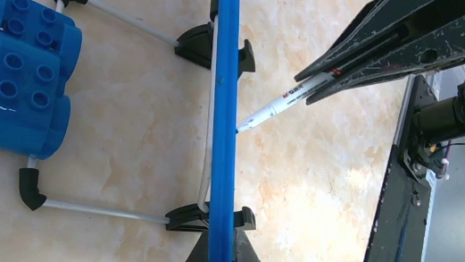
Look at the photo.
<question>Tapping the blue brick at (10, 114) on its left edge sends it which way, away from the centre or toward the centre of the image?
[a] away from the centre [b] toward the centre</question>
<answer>b</answer>
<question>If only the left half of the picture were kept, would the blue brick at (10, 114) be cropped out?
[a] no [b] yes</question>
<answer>a</answer>
